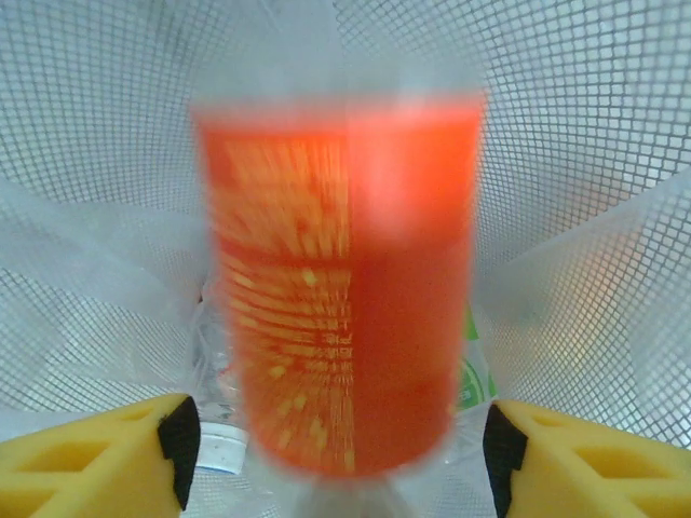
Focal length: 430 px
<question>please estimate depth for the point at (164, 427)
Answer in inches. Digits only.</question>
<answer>3.1</answer>
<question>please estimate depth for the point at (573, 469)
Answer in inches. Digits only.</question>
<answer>2.4</answer>
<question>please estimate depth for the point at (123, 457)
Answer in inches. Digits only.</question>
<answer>2.6</answer>
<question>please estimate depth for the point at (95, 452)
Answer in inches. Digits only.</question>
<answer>2.7</answer>
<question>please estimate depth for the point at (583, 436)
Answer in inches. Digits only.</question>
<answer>2.8</answer>
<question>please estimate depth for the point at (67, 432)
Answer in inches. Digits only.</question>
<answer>2.8</answer>
